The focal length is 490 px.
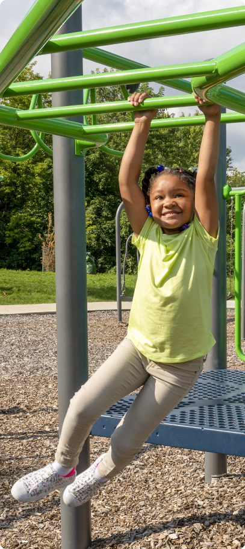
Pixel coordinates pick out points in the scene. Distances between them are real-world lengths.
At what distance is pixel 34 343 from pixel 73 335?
5.42 metres

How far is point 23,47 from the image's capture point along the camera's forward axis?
104cm

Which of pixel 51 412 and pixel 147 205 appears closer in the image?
pixel 147 205

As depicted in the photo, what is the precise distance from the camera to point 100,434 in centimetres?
206

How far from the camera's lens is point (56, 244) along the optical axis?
2164 mm

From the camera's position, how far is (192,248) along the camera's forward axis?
1812mm

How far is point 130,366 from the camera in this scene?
1792mm

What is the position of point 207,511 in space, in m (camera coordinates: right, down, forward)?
(0.47, 1.31, 2.72)

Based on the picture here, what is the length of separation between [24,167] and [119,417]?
2065 cm

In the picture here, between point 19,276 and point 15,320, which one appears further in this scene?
point 19,276

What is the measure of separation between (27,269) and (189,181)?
65.4ft

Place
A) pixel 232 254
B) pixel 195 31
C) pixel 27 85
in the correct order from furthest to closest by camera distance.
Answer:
pixel 232 254
pixel 27 85
pixel 195 31

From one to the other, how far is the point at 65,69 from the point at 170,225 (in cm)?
83

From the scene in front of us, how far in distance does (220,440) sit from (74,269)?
920mm

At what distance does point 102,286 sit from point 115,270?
6215 mm

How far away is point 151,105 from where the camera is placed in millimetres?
1524

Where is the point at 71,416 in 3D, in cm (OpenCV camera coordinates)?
(-19, 52, 180)

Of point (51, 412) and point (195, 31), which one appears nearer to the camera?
point (195, 31)

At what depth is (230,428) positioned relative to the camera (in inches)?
77.0

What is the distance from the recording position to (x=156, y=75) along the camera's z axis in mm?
1249

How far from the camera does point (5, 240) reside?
21.9 m

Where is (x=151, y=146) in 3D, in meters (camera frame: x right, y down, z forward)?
(1.34, -5.82, 22.38)

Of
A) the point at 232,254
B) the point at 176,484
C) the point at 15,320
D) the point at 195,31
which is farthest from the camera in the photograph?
the point at 232,254
